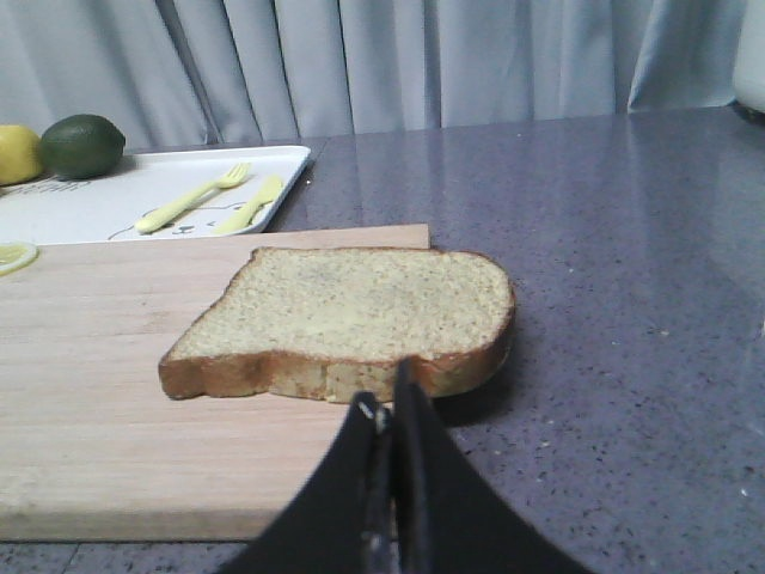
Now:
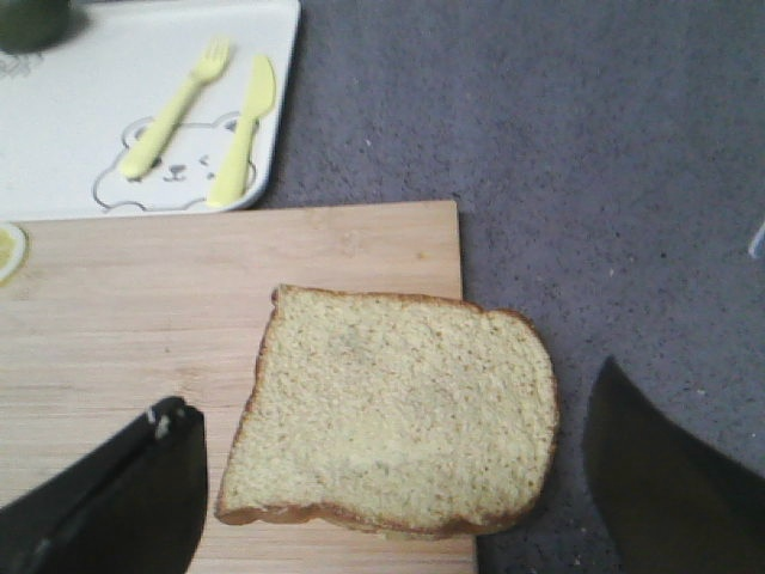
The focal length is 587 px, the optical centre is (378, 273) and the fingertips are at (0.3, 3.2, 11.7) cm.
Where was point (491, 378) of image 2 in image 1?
[450, 284]
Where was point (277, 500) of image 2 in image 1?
[227, 352]
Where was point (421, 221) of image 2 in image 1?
[395, 233]
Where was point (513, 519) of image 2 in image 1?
[465, 355]
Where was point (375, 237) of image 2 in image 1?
[353, 242]
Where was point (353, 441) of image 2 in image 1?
[311, 319]
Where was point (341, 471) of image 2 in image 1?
[295, 334]
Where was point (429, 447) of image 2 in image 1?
[386, 319]
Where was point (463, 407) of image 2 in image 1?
[421, 298]
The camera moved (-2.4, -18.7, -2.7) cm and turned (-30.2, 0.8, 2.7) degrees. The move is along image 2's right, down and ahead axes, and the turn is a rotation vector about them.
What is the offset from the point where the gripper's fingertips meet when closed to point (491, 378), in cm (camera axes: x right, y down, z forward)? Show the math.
In image 1: (450, 284)
Lens distortion: small
With the camera's turn undone = (450, 284) rotated by (30.2, -0.8, -2.7) degrees = (444, -58)
Disparity in y = -58 − 378 = -436 px
Pixels from centre = -58 − 273 = -331 px
Depth = (focal length × move down − pixels from centre × move ahead) ÷ disparity = (587 × (-18.7) − (-331) × (-2.7)) ÷ (-436) = (-10976.9 − 893.7) ÷ (-436) = -11870.6 ÷ (-436) = 27.2 cm
Right of the camera = (x − centre x) × depth ÷ focal length = (491 − 378) × 27.2 ÷ 587 = 5.2 cm
Down from the camera = (y − centre y) × depth ÷ focal length = (378 − 273) × 27.2 ÷ 587 = 4.9 cm
Offset = (right, down, depth) − fingertips = (5.2, 4.9, 27.2) − (0.3, 3.2, 11.7) = (4.9, 1.7, 15.5) cm
Between the fingers? no
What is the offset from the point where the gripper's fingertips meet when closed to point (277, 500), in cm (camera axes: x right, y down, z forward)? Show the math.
In image 1: (227, 352)
Lens distortion: small
With the camera's turn undone = (227, 352) rotated by (30.2, -0.8, -2.7) degrees = (204, 37)
Disparity in y = 37 − 500 = -463 px
Pixels from centre = 37 − 273 = -236 px
Depth = (focal length × move down − pixels from centre × move ahead) ÷ disparity = (587 × (-18.7) − (-236) × (-2.7)) ÷ (-463) = (-10976.9 − 637.2) ÷ (-463) = -11614.1 ÷ (-463) = 25.1 cm
Right of the camera = (x − centre x) × depth ÷ focal length = (277 − 378) × 25.1 ÷ 587 = -4.3 cm
Down from the camera = (y − centre y) × depth ÷ focal length = (500 − 273) × 25.1 ÷ 587 = 9.7 cm
Offset = (right, down, depth) − fingertips = (-4.3, 9.7, 25.1) − (0.3, 3.2, 11.7) = (-4.6, 6.5, 13.4) cm
Between the fingers? no
